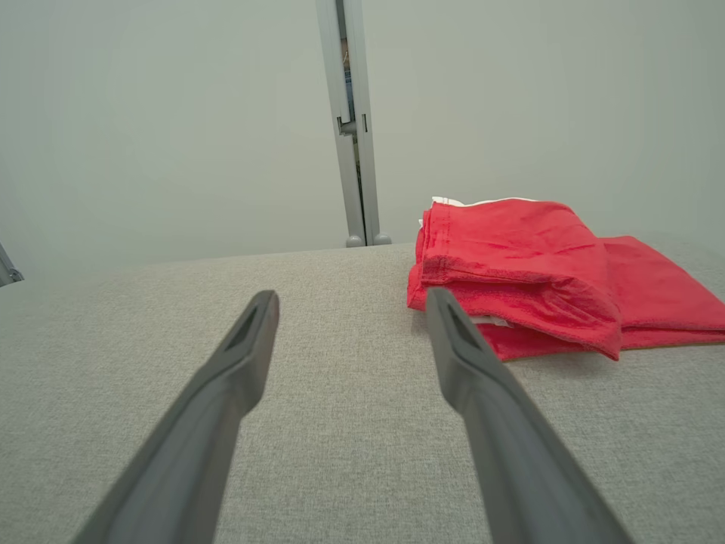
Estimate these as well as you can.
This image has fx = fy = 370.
How big is the depth gap between the spot at pixel 584,124 and the spot at pixel 285,517, in mm? roughly 535 millimeters
How big is the depth gap between the spot at pixel 34,313 and the spot at pixel 18,421, in mm? roughly 155 millimeters
How big is the depth gap between the spot at pixel 379,206 and the spot at pixel 578,332, in mm? roughly 585 millimeters
